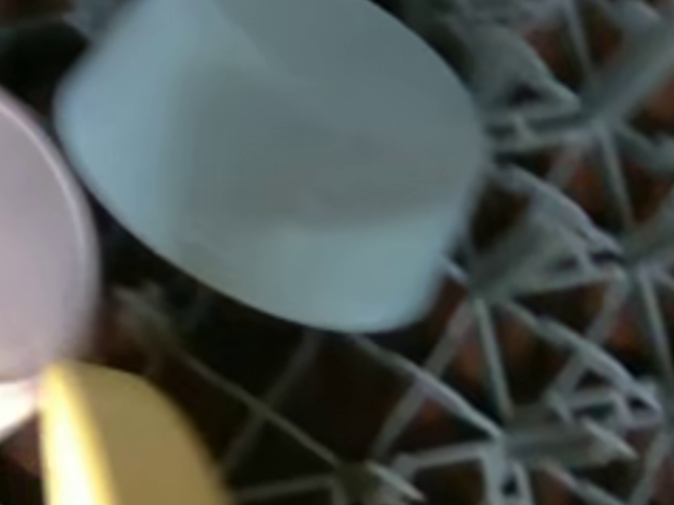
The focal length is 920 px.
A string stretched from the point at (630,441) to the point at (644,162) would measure 9.5 cm.
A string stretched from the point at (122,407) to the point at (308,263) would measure 8.2 cm.
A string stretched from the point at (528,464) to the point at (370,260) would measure 10.9 cm.
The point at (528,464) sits 30.0 cm from the camera.
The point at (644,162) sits 32.8 cm from the camera.
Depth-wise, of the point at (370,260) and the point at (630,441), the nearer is the point at (370,260).
